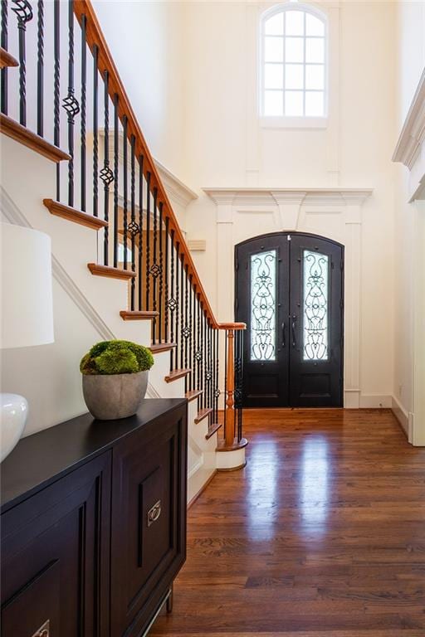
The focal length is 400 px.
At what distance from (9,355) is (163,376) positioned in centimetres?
117

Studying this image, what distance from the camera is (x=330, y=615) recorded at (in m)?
1.70

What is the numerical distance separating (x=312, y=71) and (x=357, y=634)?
20.2ft

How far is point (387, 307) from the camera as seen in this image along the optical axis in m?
5.40

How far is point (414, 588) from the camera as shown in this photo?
1.87 meters

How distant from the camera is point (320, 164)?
215 inches

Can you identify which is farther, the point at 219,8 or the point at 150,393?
the point at 219,8

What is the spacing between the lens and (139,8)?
423 centimetres

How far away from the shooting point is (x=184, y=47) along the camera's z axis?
5426 millimetres

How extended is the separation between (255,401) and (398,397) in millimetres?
1805

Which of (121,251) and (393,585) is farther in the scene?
(121,251)

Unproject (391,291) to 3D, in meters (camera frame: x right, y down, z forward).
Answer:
(2.43, -0.37, 5.38)

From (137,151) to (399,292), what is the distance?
3.95 metres

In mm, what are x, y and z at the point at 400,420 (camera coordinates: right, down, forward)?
(2178, 1178, 4590)

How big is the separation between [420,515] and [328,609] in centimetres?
117

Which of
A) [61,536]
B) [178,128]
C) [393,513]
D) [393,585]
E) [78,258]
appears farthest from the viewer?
[178,128]

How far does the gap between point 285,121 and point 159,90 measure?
1788mm

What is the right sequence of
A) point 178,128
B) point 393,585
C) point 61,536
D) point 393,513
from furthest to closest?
point 178,128, point 393,513, point 393,585, point 61,536

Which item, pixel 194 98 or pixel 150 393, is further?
pixel 194 98

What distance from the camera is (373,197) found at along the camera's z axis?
5391 millimetres

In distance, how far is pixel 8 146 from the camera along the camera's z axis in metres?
1.23

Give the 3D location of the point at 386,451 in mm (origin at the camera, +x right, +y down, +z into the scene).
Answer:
(1647, 1262, 3752)

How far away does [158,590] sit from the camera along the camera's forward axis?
152cm
